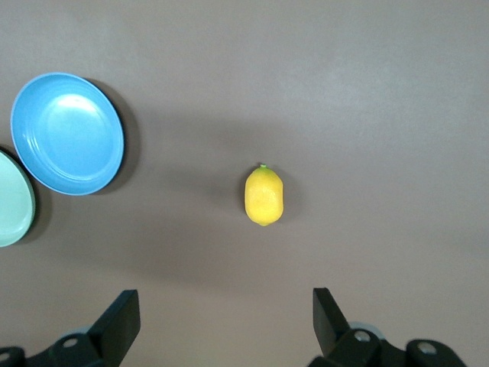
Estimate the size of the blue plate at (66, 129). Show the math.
Actual size: about 19.6 cm
Opposite edges: (22, 88), (111, 178)
Apparent size = sqrt((111 - 22)^2 + (178 - 88)^2) = 127 px
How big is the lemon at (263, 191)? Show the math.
Actual size: about 9.1 cm
Opposite edges: (263, 164), (263, 225)
Apparent size = 225 - 164 = 61 px
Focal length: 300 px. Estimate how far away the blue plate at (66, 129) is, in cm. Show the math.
Depth = focal length * actual size / apparent size = 300 * 19.6 / 127 = 46.3 cm
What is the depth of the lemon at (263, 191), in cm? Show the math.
Depth = focal length * actual size / apparent size = 300 * 9.1 / 61 = 44.8 cm
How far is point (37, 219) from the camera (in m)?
0.551
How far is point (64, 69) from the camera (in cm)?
47.5
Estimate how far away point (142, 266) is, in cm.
54.3
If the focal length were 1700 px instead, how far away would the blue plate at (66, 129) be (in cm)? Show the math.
Depth = focal length * actual size / apparent size = 1700 * 19.6 / 127 = 262.4 cm
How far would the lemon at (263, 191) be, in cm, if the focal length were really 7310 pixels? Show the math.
Depth = focal length * actual size / apparent size = 7310 * 9.1 / 61 = 1090.5 cm
